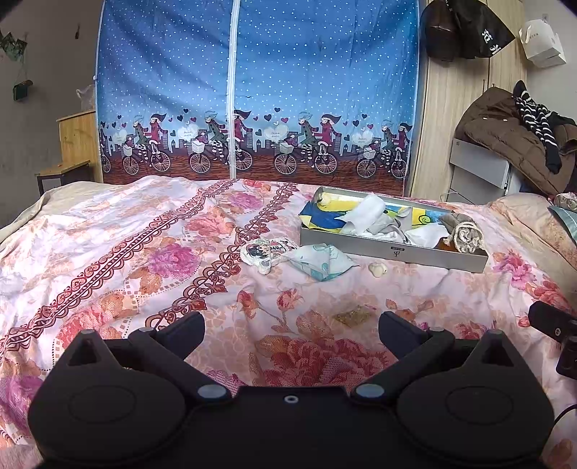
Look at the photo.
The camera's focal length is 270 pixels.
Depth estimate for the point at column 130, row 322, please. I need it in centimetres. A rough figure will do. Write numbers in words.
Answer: Twenty-eight centimetres.
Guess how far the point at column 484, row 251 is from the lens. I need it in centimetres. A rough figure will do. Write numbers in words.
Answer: Forty-four centimetres.
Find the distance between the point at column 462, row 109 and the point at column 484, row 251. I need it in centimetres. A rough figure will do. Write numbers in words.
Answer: One hundred centimetres.
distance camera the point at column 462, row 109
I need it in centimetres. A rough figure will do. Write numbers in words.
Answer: One hundred centimetres.
